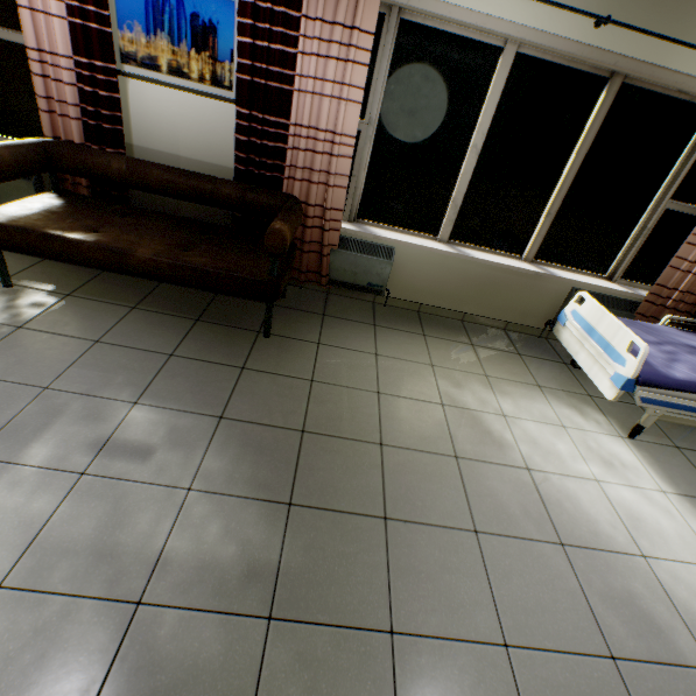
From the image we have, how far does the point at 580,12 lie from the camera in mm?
2583

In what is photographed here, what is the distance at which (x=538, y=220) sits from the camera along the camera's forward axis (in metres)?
3.67

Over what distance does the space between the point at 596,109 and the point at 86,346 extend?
14.4ft

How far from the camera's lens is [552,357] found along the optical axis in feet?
12.6

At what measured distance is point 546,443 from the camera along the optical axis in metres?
2.70

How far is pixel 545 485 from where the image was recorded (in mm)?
2362

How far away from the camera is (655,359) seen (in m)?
2.81

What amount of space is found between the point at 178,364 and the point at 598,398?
3.55 metres

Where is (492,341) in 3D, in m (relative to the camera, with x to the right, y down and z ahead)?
(1.51, -0.07, 3.86)

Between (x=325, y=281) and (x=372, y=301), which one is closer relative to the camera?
(x=325, y=281)

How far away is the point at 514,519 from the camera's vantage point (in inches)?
82.9

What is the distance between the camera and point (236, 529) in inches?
68.6

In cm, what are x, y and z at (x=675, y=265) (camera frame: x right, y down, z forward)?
(317, -80, 356)

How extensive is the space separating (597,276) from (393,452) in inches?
127

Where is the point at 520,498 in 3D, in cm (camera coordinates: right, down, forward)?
(104, 91, 224)

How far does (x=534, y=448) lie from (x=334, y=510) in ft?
5.15

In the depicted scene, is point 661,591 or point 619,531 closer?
point 661,591

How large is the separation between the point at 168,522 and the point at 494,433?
2119 millimetres

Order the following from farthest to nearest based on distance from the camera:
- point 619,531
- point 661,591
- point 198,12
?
1. point 198,12
2. point 619,531
3. point 661,591

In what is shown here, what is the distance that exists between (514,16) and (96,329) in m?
3.80

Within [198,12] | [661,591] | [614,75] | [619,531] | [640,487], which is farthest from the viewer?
[614,75]

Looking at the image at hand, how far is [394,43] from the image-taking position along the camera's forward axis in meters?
2.96

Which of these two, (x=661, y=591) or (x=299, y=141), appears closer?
(x=661, y=591)
